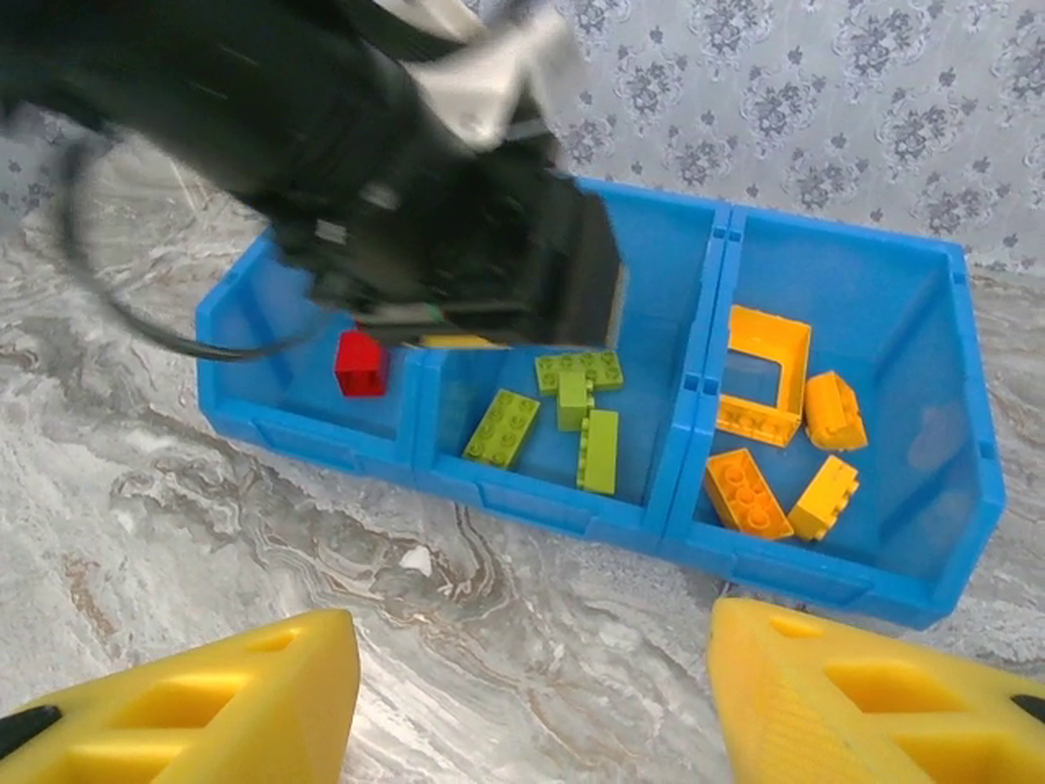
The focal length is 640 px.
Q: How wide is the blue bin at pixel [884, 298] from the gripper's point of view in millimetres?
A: 153
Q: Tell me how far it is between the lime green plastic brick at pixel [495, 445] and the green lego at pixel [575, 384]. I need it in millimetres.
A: 71
